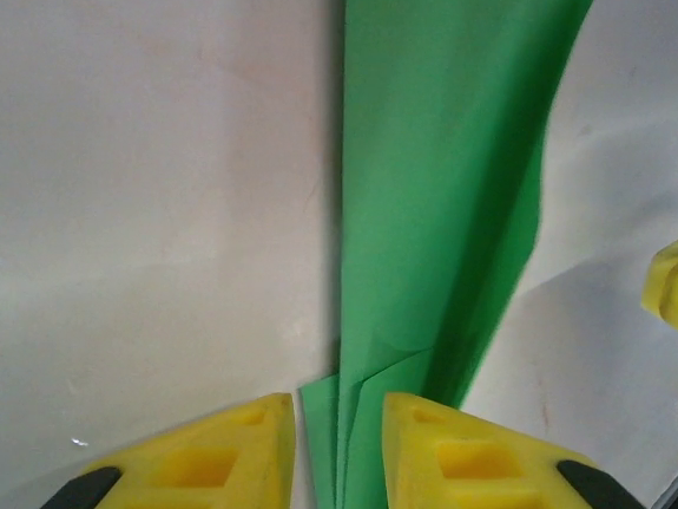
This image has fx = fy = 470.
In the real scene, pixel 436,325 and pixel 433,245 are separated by two centimetres, point to point.
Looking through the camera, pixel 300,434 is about eleven centimetres away.
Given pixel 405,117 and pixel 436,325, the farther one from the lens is pixel 436,325.
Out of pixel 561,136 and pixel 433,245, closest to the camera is pixel 433,245.
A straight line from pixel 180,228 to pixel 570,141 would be thirteen centimetres long.
